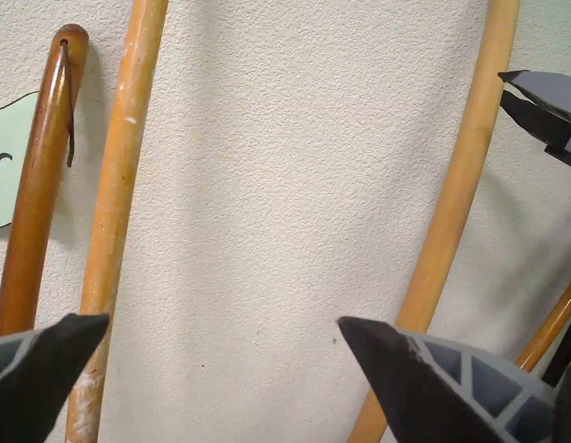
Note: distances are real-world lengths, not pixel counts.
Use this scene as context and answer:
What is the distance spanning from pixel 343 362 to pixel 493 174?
0.312 metres

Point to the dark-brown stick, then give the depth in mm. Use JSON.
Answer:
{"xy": [42, 171], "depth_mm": 270}

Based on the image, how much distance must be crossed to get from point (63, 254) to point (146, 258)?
9.2 centimetres

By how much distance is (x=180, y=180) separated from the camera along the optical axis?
0.383 metres

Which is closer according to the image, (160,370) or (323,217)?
(323,217)

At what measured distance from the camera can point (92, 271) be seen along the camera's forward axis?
0.234 m

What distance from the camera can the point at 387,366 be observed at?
0.097 meters

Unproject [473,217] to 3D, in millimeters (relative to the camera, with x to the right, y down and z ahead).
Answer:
(238, -5, 491)

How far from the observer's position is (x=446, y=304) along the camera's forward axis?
53.9 cm

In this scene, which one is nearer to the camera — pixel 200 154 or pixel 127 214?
pixel 127 214

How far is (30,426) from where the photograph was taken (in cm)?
7.3

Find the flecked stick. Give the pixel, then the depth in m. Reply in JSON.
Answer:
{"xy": [117, 161], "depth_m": 0.235}

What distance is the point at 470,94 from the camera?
0.364 meters

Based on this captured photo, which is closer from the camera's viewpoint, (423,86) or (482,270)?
(423,86)

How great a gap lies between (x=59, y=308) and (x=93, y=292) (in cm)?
22.7

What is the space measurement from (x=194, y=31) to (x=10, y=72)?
7.06 inches

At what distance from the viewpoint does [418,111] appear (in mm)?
418

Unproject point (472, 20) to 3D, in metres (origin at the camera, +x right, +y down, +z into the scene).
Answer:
(0.201, -0.210, 0.392)

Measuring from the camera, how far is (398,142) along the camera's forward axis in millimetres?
426
